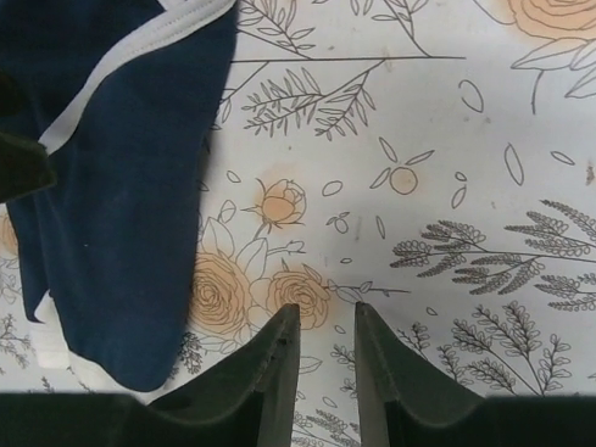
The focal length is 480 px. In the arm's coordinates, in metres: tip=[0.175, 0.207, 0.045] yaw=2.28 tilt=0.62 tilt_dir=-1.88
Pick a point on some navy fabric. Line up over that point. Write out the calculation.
Navy fabric: pixel (109, 236)
Where the gripper would land: (358, 277)
Gap right in the image ~ -0.087 m
Gap up in the image ~ 0.015 m
Image right, in the arm's axes = (cos(yaw), sin(yaw)) = (cos(2.28), sin(2.28)) = (-0.651, 0.759)
Image up, in the arm's axes = (-sin(yaw), cos(yaw)) = (-0.759, -0.651)
Move = gap right * image right + gap up * image up = -0.087 * (-0.651, 0.759) + 0.015 * (-0.759, -0.651) = (0.045, -0.076) m
New position = tip + move = (0.175, 0.207) + (0.045, -0.076) = (0.220, 0.131) m
Distance to move = sqrt(0.045**2 + (-0.076)**2) = 0.088 m
Already lined up (within 0.02 m)? 0.088 >= 0.02, so no
